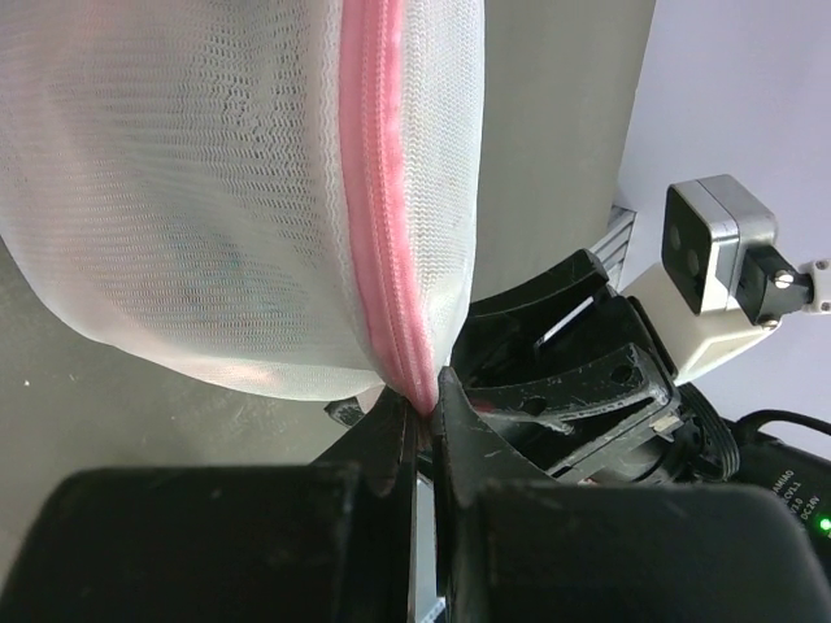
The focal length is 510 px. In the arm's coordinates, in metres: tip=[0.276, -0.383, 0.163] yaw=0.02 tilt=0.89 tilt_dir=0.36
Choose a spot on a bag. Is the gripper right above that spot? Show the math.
Bag: at (238, 181)
Spot straight below the gripper: (186, 236)
Offset right in the picture ≈ -0.031 m (as if seen from straight overhead; perspective puts the point's pixel right of the landing spot)
Offset up in the picture ≈ 0.064 m
Picture right, in the arm's axes = (cos(yaw), sin(yaw)) = (cos(0.02), sin(0.02)) = (1.000, 0.020)
Picture up, in the arm's axes = (-sin(yaw), cos(yaw)) = (-0.020, 1.000)
Move = offset right * picture right + offset up * picture up = -0.031 * (1.000, 0.020) + 0.064 * (-0.020, 1.000) = (-0.032, 0.063) m
New position = tip + move = (0.276, -0.383) + (-0.032, 0.063) = (0.244, -0.320) m
Length of the move = sqrt((-0.032)^2 + 0.063^2) = 0.071 m
Lined up (within 0.02 m)? 0.071 >= 0.02, so no
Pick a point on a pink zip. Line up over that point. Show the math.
Pink zip: at (373, 22)
Spot straight below the gripper: (186, 236)
Offset right in the picture ≈ -0.015 m (as if seen from straight overhead; perspective puts the point's pixel right of the landing spot)
Offset up in the picture ≈ 0.093 m
Picture right, in the arm's axes = (cos(yaw), sin(yaw)) = (cos(0.02), sin(0.02)) = (1.000, 0.020)
Picture up, in the arm's axes = (-sin(yaw), cos(yaw)) = (-0.020, 1.000)
Move = offset right * picture right + offset up * picture up = -0.015 * (1.000, 0.020) + 0.093 * (-0.020, 1.000) = (-0.017, 0.093) m
New position = tip + move = (0.276, -0.383) + (-0.017, 0.093) = (0.259, -0.290) m
Length of the move = sqrt((-0.017)^2 + 0.093^2) = 0.095 m
Already lined up (within 0.02 m)? 0.095 >= 0.02, so no
